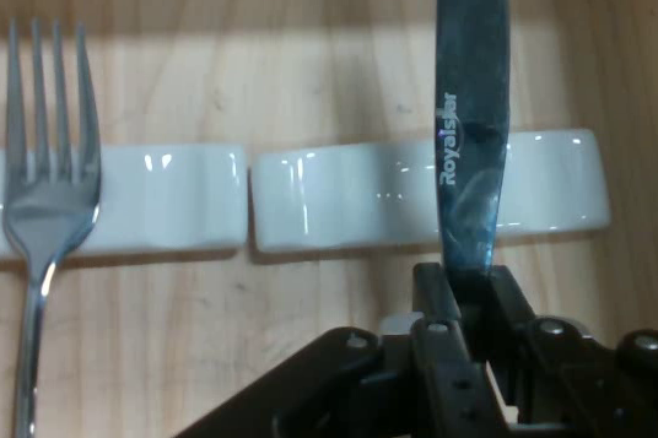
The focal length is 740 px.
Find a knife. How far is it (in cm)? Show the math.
Pixel: (473, 98)
Endpoints: (436, 78), (508, 78)
Size in the image = 508 - 436 = 72 px
Real size ≈ 1.7 cm
Depth = focal length * real size / size in the image = 740 * 1.7 / 72 = 17.5 cm
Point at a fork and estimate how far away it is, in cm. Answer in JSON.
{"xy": [52, 185], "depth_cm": 22.8}
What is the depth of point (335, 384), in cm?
12.1
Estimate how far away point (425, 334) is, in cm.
13.3
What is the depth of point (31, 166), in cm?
22.9
